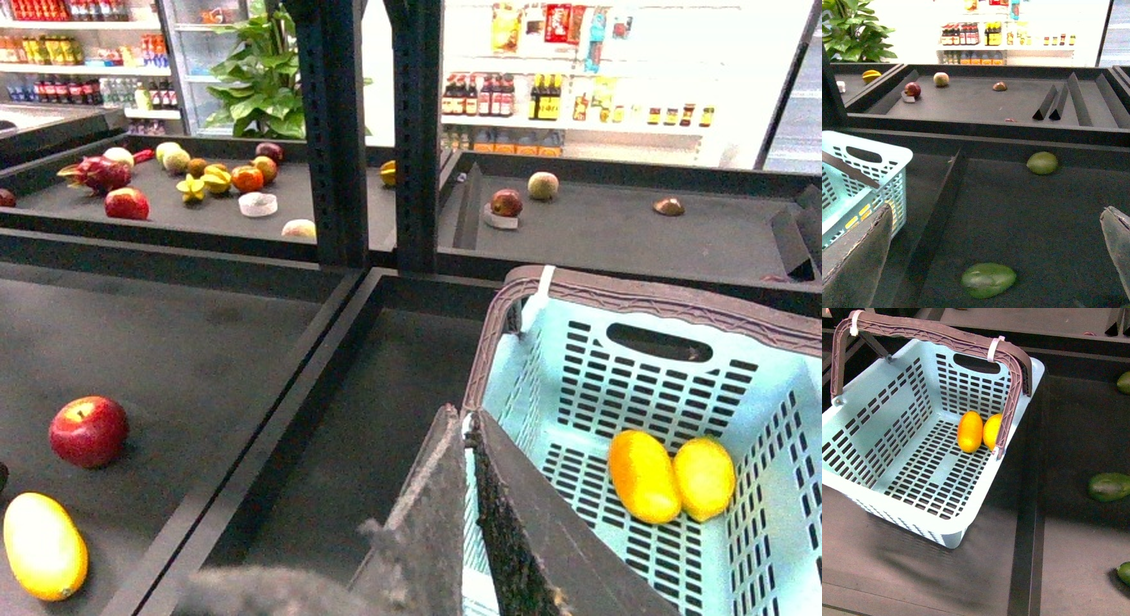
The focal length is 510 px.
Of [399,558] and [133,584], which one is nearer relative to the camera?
[399,558]

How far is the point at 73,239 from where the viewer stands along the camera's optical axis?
3.386ft

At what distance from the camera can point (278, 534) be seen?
54.2 centimetres

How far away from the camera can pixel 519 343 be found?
50.0cm

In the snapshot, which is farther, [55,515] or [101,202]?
[101,202]

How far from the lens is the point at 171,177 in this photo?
5.316 feet

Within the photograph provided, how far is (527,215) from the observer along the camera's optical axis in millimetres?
1346

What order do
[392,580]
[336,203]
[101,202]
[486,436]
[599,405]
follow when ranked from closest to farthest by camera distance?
[392,580] < [486,436] < [599,405] < [336,203] < [101,202]

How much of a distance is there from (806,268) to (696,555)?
31.44 inches

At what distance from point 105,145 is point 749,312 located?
1.949 meters

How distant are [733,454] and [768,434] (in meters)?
0.060

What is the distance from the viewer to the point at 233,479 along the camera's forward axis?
20.79 inches

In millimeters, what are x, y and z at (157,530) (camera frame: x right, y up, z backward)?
(-272, -231, -546)

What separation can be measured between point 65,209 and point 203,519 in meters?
1.242

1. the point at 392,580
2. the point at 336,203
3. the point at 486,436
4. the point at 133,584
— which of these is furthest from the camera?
the point at 336,203

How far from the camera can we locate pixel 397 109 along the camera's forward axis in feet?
2.589

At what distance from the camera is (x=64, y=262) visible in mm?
1048

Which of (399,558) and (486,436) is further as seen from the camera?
(486,436)

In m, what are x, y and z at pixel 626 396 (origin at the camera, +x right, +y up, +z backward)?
(0.252, -0.094, -0.597)

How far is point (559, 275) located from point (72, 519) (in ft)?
1.866

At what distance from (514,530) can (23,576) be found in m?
0.590

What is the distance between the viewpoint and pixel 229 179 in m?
1.477

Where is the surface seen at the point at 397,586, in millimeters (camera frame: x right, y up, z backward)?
(-2, -34, -64)
